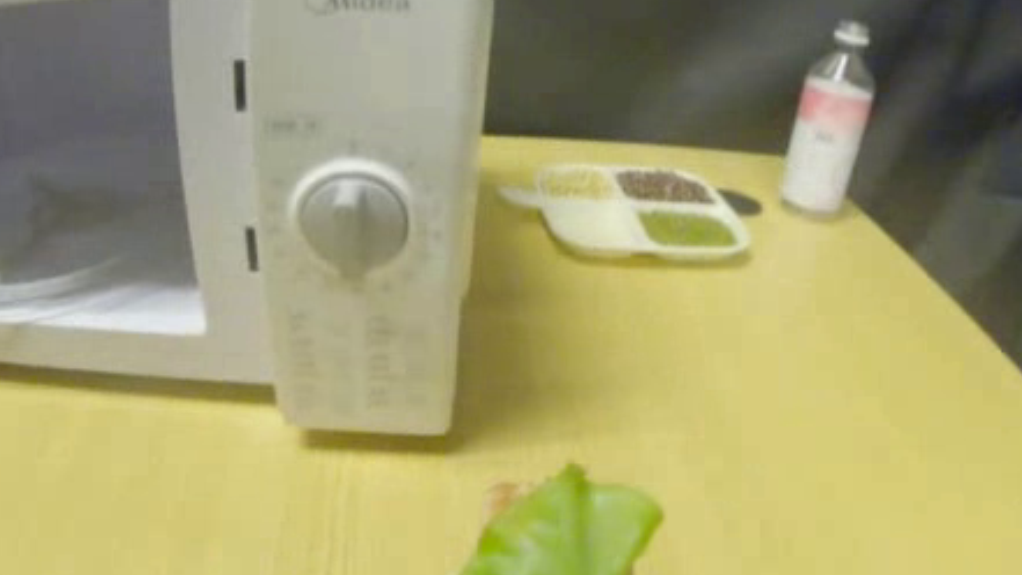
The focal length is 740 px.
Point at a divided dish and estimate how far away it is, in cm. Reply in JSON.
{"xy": [640, 209], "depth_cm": 56.6}
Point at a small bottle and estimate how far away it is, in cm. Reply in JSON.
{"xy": [828, 124], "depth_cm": 55.8}
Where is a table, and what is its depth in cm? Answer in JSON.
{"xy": [891, 437], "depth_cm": 37.8}
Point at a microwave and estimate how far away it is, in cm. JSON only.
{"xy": [126, 158], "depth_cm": 32.0}
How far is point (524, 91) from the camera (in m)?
0.687
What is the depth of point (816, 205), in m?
0.608
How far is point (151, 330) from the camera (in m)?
0.338
